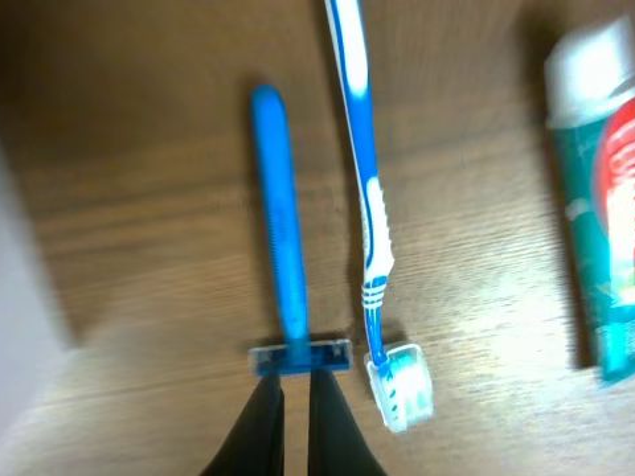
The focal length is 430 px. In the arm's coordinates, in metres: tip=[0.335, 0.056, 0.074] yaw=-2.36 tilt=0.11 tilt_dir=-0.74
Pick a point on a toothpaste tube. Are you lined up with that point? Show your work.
Toothpaste tube: pixel (597, 85)
Where the gripper would land: (287, 262)
Gap right in the picture: about 0.097 m
Gap up in the picture: about 0.067 m
Picture right, in the arm's axes = (cos(yaw), sin(yaw)) = (cos(-2.36), sin(-2.36)) = (-0.710, -0.704)
Picture up, in the arm's axes = (-sin(yaw), cos(yaw)) = (0.704, -0.710)
Move = gap right * picture right + gap up * picture up = 0.097 * (-0.710, -0.704) + 0.067 * (0.704, -0.710) = (-0.022, -0.116) m
Target = tip + move = (0.335, 0.056) + (-0.022, -0.116) = (0.313, -0.060) m
Length of the move = sqrt((-0.022)^2 + (-0.116)^2) = 0.118 m
Lined up (within 0.02 m)? 0.118 >= 0.02, so no
